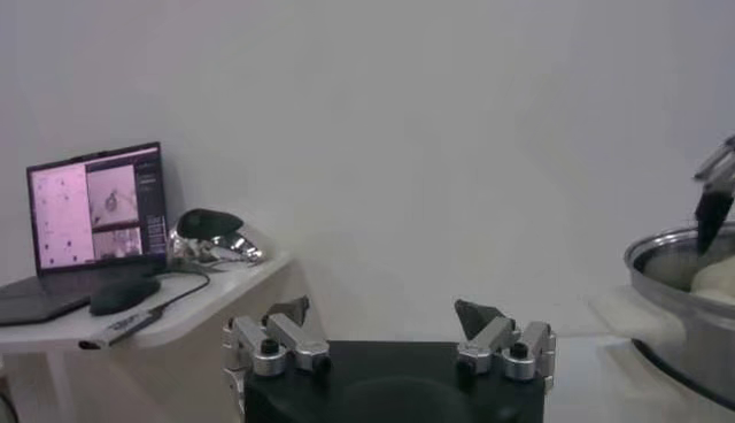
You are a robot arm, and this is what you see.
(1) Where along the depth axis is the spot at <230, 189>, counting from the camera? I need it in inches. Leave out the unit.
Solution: 30.6
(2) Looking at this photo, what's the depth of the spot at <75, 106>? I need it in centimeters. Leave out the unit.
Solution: 86.7
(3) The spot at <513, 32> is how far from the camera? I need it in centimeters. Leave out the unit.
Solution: 61.9
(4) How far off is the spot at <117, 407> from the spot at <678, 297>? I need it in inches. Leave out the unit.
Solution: 43.8
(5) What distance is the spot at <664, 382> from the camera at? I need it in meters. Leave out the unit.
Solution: 0.296
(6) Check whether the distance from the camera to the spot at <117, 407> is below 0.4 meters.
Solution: No.
